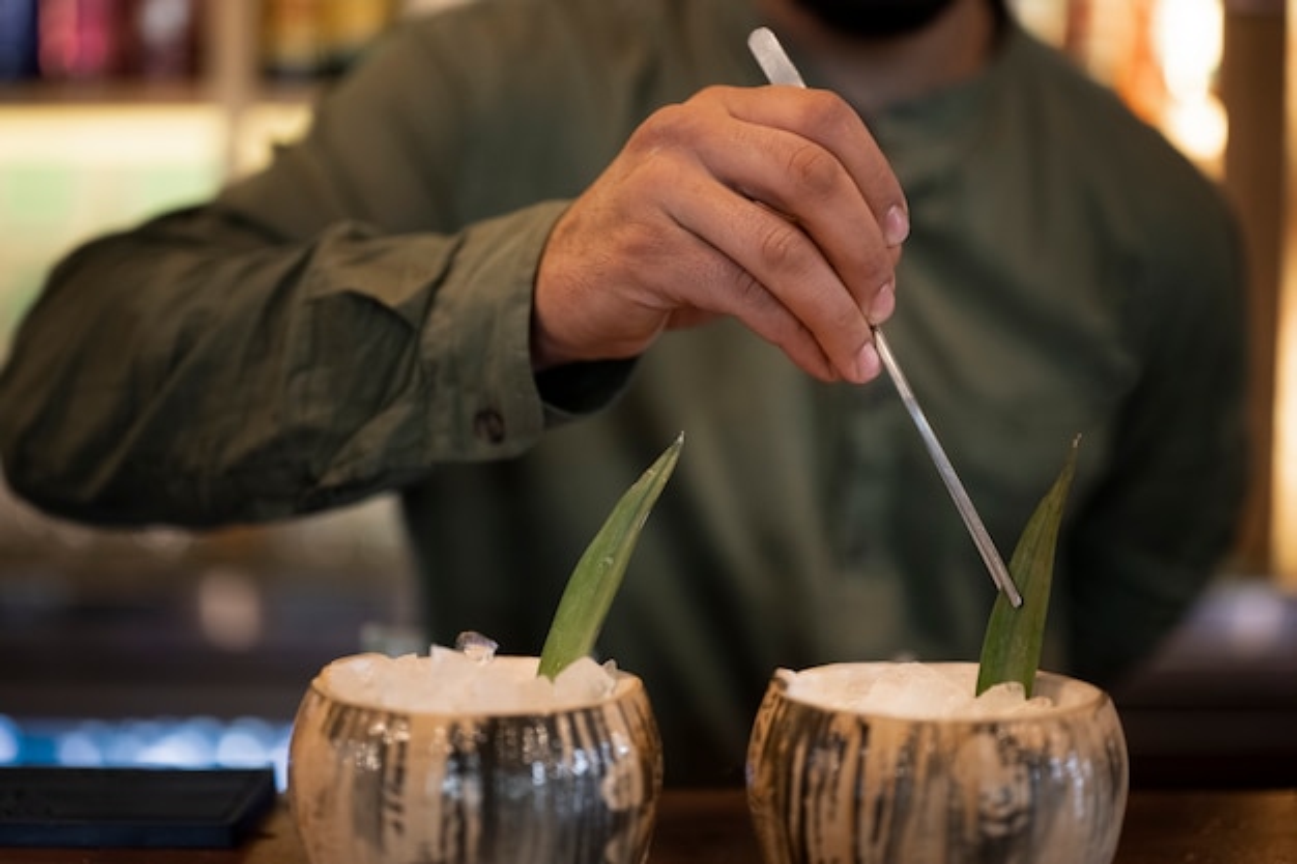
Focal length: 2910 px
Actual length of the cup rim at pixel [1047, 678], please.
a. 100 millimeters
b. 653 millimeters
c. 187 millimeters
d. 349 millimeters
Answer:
a.
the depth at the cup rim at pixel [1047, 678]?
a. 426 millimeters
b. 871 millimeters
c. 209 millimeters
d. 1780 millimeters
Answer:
b.
